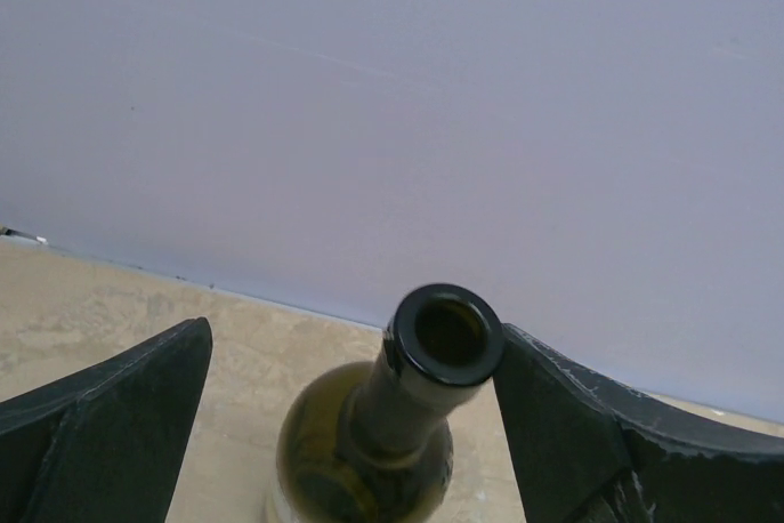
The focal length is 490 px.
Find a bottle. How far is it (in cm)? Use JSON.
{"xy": [365, 436], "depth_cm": 16.6}
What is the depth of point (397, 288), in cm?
42.8
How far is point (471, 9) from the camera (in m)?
0.248
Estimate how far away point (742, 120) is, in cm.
27.2
